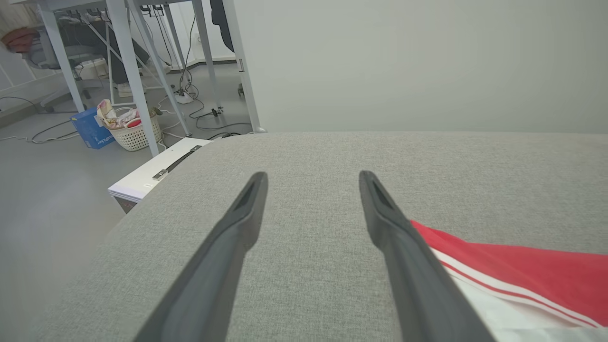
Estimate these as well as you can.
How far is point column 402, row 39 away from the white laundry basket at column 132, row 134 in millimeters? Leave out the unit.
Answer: 1391
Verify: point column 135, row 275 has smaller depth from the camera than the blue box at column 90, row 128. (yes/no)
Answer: Yes
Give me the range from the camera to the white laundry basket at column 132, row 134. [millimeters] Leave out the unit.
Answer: 1257
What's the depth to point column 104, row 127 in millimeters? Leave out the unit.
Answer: 1271
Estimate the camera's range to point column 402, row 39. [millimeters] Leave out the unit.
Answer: 528
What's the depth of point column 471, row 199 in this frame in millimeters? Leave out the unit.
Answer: 260
